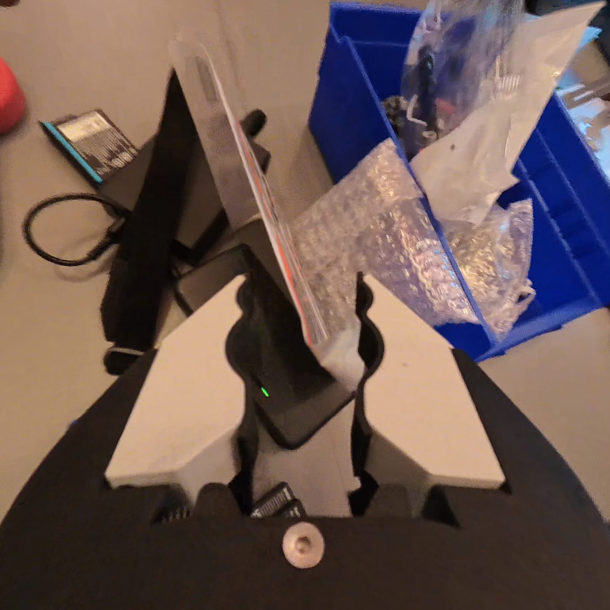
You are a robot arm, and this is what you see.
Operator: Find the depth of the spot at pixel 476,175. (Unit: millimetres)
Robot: 177
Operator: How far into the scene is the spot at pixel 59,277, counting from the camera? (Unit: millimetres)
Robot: 211
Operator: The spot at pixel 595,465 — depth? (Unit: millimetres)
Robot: 326
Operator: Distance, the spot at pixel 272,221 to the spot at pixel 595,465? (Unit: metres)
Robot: 0.395
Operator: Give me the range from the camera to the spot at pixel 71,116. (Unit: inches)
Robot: 9.2
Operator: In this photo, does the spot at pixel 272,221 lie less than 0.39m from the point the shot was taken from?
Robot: Yes.
